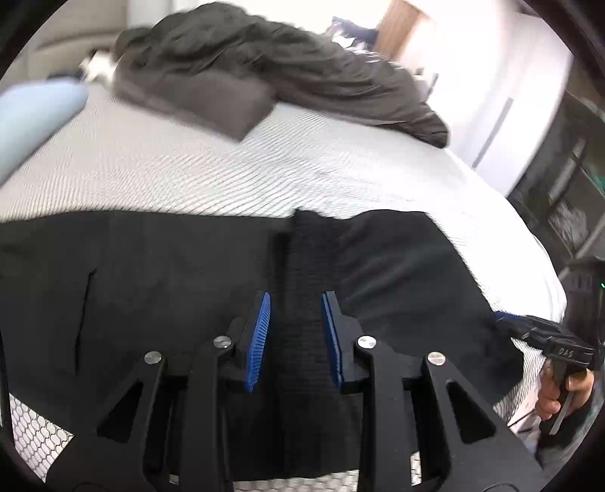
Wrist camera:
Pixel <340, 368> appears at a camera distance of 70 mm.
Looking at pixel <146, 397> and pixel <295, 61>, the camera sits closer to pixel <146, 397>.
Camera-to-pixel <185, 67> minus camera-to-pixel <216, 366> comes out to 460 mm.
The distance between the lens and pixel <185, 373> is 62 mm.
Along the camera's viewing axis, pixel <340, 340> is 82 mm out.
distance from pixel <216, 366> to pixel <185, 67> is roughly 845 mm
